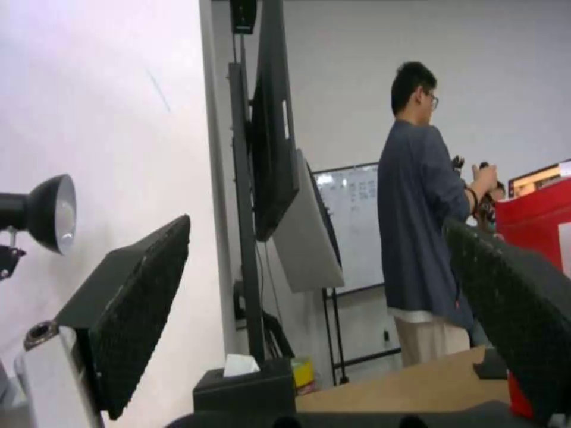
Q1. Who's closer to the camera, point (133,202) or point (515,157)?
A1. Point (133,202).

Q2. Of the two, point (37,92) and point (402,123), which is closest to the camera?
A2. Point (37,92).

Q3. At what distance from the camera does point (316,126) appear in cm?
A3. Roughly 303 centimetres.

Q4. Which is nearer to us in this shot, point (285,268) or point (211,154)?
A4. Point (211,154).

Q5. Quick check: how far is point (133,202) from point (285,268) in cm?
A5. Roughly 139 centimetres.

